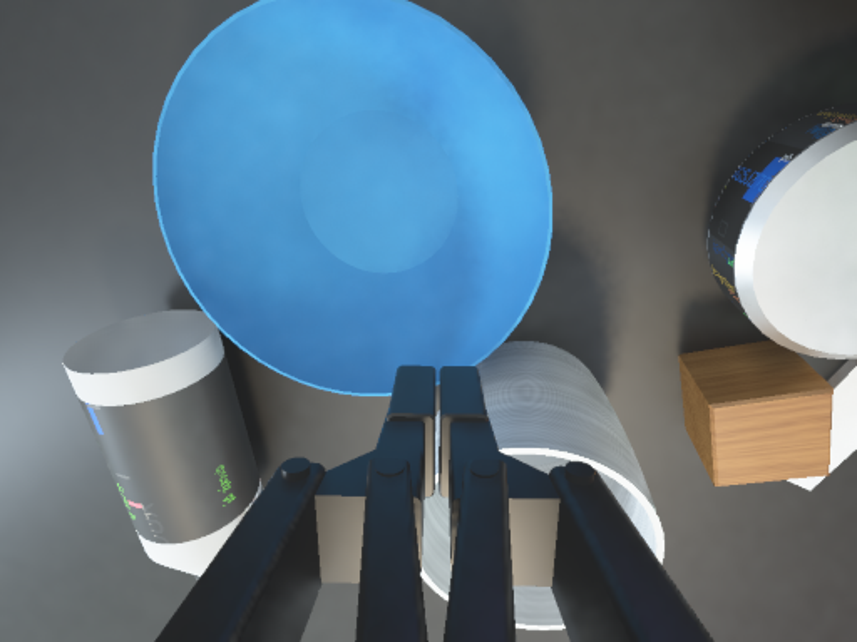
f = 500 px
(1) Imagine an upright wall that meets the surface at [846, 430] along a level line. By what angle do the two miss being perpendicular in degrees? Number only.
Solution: 0
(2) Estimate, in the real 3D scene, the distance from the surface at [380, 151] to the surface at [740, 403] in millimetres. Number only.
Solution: 167
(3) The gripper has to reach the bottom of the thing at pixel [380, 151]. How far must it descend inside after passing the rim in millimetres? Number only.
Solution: 47
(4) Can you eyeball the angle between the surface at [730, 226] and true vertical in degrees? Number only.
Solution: 0
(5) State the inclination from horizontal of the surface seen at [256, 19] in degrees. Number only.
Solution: 78
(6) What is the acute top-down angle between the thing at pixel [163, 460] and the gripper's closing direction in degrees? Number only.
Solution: 86
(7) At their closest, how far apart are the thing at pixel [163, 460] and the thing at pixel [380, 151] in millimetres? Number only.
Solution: 26
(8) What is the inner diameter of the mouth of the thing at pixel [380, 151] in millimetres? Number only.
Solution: 133
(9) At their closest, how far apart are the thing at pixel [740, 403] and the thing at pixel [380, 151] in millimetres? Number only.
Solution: 81
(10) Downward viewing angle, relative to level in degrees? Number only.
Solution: 63
